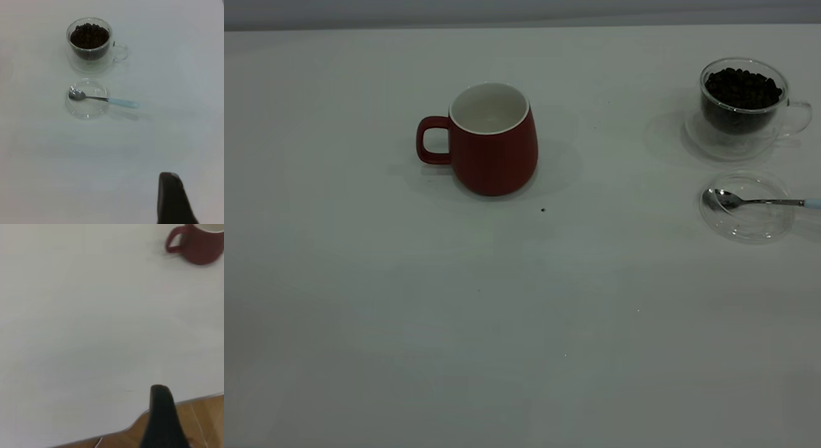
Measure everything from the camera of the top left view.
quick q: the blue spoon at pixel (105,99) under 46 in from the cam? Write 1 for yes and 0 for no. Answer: 1
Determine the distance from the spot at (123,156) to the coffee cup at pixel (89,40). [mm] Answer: Straight line: 231 mm.
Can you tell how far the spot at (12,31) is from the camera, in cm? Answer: It's 63.5 cm away.
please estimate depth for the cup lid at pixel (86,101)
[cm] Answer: Close to 54.7 cm.
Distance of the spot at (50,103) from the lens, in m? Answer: The depth is 0.542 m.
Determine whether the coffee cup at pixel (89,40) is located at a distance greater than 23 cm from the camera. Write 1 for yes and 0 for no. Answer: 1
